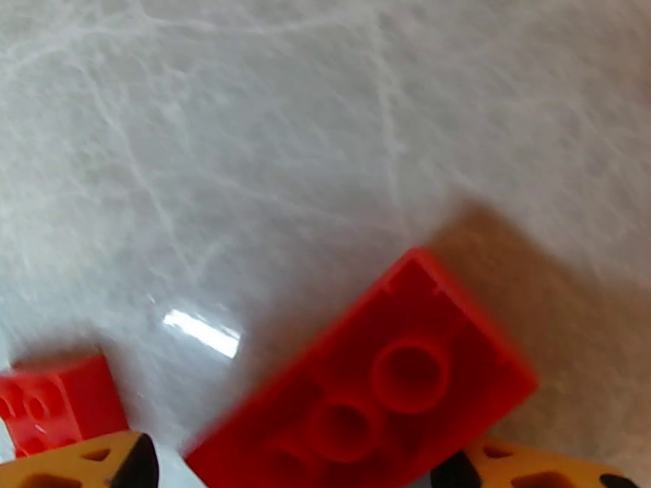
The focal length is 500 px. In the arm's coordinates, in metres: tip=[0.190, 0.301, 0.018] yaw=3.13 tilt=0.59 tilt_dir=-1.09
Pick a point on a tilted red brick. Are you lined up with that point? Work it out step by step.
Tilted red brick: at (366, 404)
Going straight down, the gripper lands at: (293, 443)
Error right in the picture ≈ 0.016 m
Error up in the picture ≈ 0.014 m
Picture right, in the arm's axes = (cos(yaw), sin(yaw)) = (cos(3.13), sin(3.13)) = (-1.000, 0.012)
Picture up, in the arm's axes = (-sin(yaw), cos(yaw)) = (-0.012, -1.000)
Move = error right · picture right + error up · picture up = 0.016 · (-1.000, 0.012) + 0.014 · (-0.012, -1.000) = (-0.016, -0.014) m
New position = tip + move = (0.190, 0.301) + (-0.016, -0.014) = (0.174, 0.287) m
Length of the move = √((-0.016)² + (-0.014)²) = 0.021 m
Lined up (within 0.02 m)? 0.021 ≥ 0.02, so no
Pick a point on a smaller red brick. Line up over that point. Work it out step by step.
Smaller red brick: at (54, 404)
Going straight down, the gripper lands at: (293, 443)
Error right in the picture ≈ -0.061 m
Error up in the picture ≈ -0.002 m
Picture right, in the arm's axes = (cos(yaw), sin(yaw)) = (cos(3.13), sin(3.13)) = (-1.000, 0.012)
Picture up, in the arm's axes = (-sin(yaw), cos(yaw)) = (-0.012, -1.000)
Move = error right · picture right + error up · picture up = -0.061 · (-1.000, 0.012) + (-0.002) · (-0.012, -1.000) = (0.061, 0.001) m
New position = tip + move = (0.190, 0.301) + (0.061, 0.001) = (0.251, 0.302) m
Length of the move = √(0.061² + 0.001²) = 0.061 m
Lined up before moving (within 0.02 m)? 0.061 ≥ 0.02, so no
